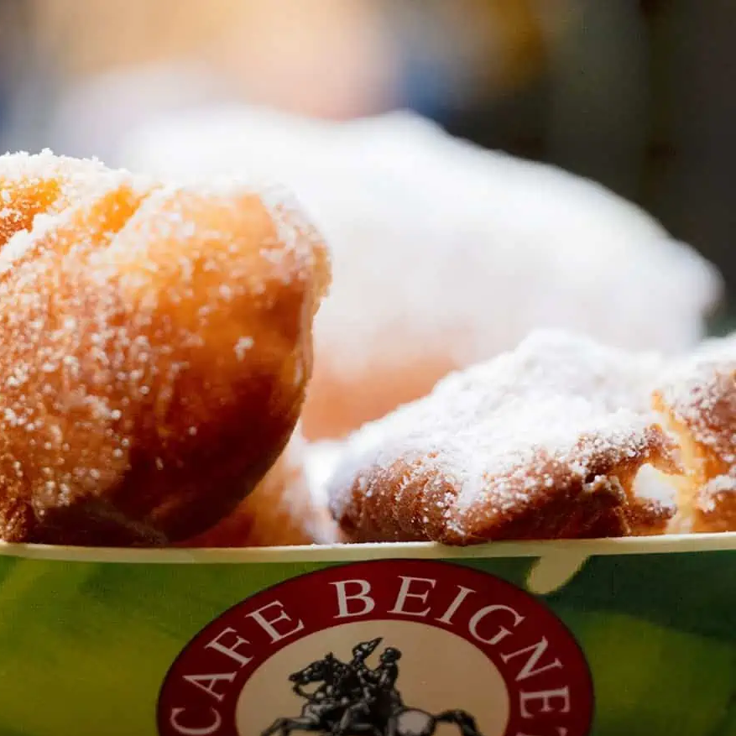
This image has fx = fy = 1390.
Q1. What's the camera's distance to the fried dough pastry seen at [441, 250] in mm? Leave out the unit.
A1. 222

Q2. What's the camera's distance to the golden brown pastry seen at [125, 368] in mm? Leave out the unit.
A2. 178

Q3. What's the camera's distance to point [660, 643] in mm? Leave out the unit.
A3. 200

Q4. What's the camera's distance to point [97, 328] in mm? Leave out the unit.
A4. 179

Q5. What's the camera's distance to point [519, 372] in mm? Leave out the unit.
A5. 209

